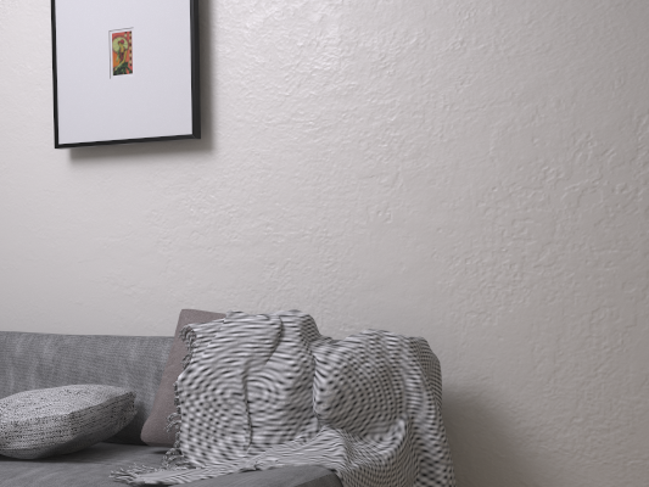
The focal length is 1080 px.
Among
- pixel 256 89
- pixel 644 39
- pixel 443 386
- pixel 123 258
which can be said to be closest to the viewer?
pixel 644 39

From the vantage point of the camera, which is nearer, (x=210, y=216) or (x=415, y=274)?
(x=415, y=274)

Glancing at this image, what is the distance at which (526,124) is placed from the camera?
2.93m

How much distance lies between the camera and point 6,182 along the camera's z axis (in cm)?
385

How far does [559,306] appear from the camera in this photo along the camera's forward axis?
2.88m

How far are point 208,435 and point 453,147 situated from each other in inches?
41.2

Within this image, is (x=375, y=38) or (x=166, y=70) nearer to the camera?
(x=375, y=38)

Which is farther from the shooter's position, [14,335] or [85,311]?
[85,311]

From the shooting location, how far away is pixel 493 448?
2962 mm

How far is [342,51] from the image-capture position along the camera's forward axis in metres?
3.21

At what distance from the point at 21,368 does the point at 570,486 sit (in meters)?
1.70

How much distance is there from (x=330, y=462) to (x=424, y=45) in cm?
126

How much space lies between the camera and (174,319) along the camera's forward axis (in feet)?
11.5

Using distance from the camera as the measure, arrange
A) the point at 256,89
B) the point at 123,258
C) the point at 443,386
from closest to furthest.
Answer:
the point at 443,386, the point at 256,89, the point at 123,258

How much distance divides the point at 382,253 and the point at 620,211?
0.69 metres

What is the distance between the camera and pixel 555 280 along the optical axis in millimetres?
2885

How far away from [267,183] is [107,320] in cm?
77

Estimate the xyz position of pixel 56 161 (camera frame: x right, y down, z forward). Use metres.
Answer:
(-0.92, -0.28, 3.74)

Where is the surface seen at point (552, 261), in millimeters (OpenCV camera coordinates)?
(611, 48, 2891)

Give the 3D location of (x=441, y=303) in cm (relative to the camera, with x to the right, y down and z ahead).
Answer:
(33, 17, 304)

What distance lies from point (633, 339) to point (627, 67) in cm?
70

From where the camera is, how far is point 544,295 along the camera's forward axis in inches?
114

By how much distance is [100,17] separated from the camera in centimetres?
356
